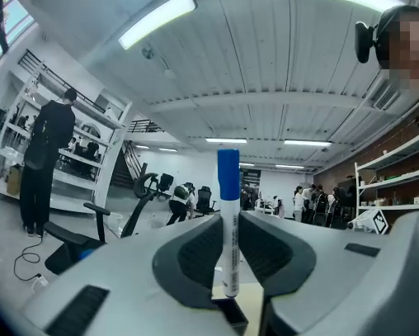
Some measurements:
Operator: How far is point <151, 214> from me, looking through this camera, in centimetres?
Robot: 346.8 centimetres.
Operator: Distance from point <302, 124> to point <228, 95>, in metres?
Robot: 1.923 metres.
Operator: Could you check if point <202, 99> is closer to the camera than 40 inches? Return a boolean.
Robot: False
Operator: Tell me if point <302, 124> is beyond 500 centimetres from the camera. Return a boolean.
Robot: False
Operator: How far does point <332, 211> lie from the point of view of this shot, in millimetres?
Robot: 2261 millimetres.
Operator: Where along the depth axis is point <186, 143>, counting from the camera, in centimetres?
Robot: 473.3 centimetres.
